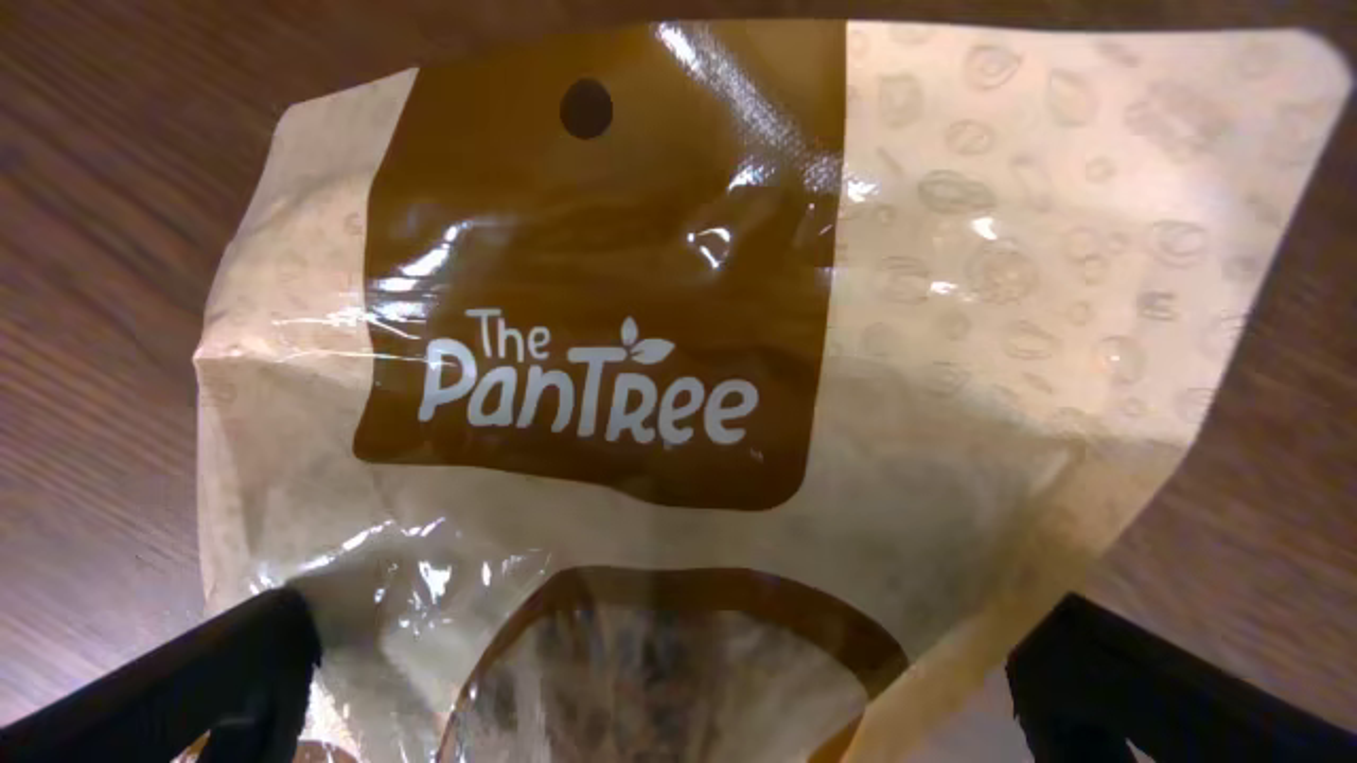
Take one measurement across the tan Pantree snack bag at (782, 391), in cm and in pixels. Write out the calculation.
True size ~ 17.5 cm
Endpoints: (202, 391), (1211, 391)
Size in pixels = 1211 - 202 = 1009 px
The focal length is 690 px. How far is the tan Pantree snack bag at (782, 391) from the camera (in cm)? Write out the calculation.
Depth = focal length * true size / size in pixels = 690 * 17.5 / 1009 = 12.0 cm
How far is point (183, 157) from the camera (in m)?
0.135
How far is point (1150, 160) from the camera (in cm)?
11.8
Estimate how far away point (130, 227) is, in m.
0.134
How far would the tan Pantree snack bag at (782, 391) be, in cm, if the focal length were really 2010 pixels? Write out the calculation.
Depth = focal length * true size / size in pixels = 2010 * 17.5 / 1009 = 34.9 cm
